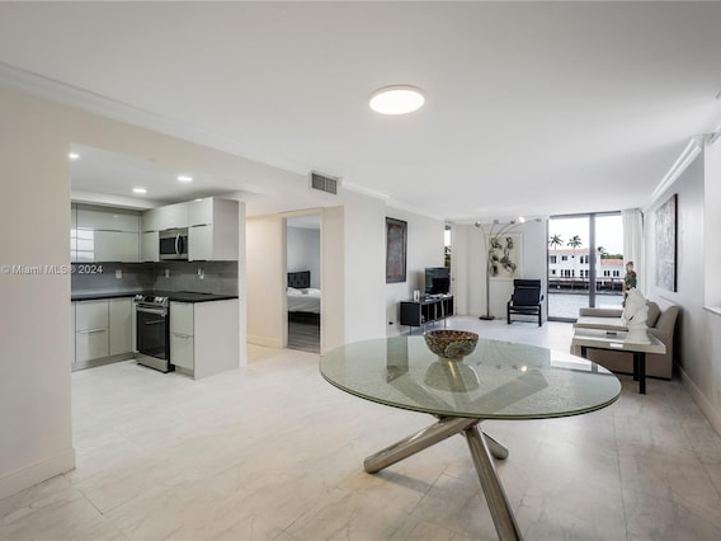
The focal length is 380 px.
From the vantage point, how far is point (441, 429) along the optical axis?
81.9 inches

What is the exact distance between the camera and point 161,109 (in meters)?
2.51

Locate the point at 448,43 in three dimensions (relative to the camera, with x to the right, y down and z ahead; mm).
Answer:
(420, -1089, 1839)

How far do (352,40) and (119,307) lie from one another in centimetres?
445

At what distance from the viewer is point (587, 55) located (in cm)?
197

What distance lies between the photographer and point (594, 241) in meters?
8.06

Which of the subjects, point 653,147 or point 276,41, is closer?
point 276,41

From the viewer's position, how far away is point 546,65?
2059 millimetres

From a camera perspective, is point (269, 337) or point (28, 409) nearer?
point (28, 409)

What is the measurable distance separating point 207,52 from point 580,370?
8.26ft

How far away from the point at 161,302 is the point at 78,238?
1.48 meters

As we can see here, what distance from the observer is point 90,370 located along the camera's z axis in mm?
4330

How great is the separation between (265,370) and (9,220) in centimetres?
293

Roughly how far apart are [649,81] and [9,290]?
150 inches

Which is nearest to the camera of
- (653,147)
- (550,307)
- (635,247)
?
(653,147)

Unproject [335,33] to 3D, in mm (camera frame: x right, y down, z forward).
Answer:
(-117, -1088, 1738)

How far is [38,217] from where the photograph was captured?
210 cm

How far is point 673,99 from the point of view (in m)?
2.56

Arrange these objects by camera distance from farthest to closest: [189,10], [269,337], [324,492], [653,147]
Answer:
[269,337] > [653,147] > [324,492] > [189,10]

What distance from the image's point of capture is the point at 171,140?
9.13ft

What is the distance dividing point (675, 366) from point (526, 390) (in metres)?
3.79

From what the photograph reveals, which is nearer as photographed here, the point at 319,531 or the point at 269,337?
the point at 319,531

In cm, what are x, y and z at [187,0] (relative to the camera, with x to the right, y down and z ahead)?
(-70, -108, 150)
